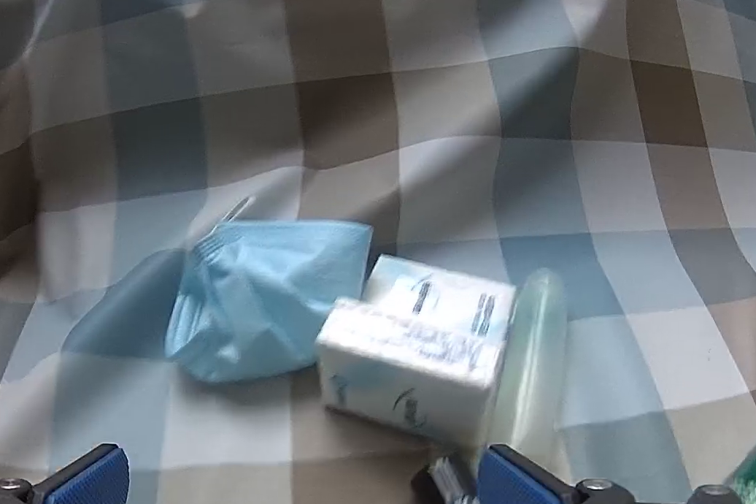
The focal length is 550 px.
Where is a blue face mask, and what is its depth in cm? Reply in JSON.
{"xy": [258, 286], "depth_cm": 24.3}
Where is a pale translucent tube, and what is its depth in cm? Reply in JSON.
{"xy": [530, 386], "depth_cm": 22.5}
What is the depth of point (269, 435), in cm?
24.7
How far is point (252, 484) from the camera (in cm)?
23.2
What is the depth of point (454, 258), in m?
0.299
